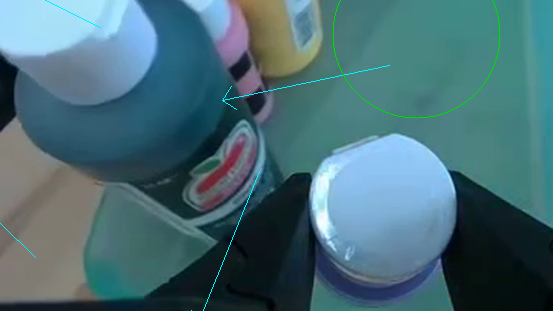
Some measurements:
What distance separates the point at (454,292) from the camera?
About 9.2 centimeters from the camera.
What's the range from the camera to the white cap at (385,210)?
I'd say 8.9 centimeters.
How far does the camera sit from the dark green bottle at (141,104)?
Roughly 11.6 centimeters from the viewpoint.
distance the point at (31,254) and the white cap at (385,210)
I'd say 22.3 centimeters.
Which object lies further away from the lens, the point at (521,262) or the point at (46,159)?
The point at (46,159) is further away.
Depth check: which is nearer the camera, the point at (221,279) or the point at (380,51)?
Closer: the point at (221,279)
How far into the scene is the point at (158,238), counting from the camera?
I'd say 25.3 centimeters.
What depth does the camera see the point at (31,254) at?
Around 26.2 centimeters.
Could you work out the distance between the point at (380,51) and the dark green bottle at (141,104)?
17.9 centimeters or so.
